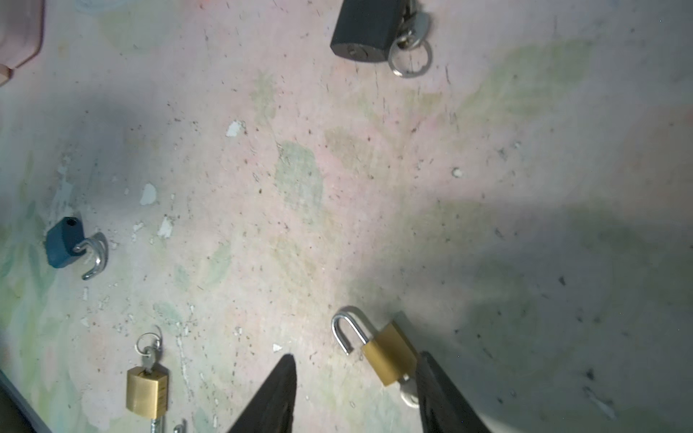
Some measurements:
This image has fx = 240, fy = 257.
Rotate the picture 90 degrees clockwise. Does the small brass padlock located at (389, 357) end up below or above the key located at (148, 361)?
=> below
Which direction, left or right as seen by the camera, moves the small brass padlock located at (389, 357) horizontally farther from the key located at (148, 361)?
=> right
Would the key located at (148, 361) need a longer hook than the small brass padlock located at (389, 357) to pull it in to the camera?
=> yes
